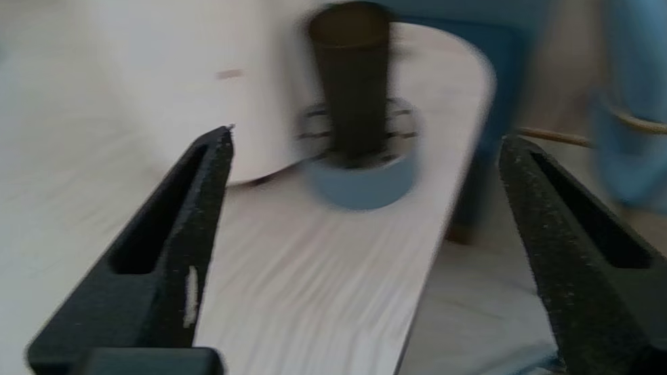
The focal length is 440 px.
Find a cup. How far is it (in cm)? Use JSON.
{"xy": [350, 27], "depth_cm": 37.5}
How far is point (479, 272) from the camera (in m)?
1.108
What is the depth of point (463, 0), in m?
1.219
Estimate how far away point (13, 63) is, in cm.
76.2
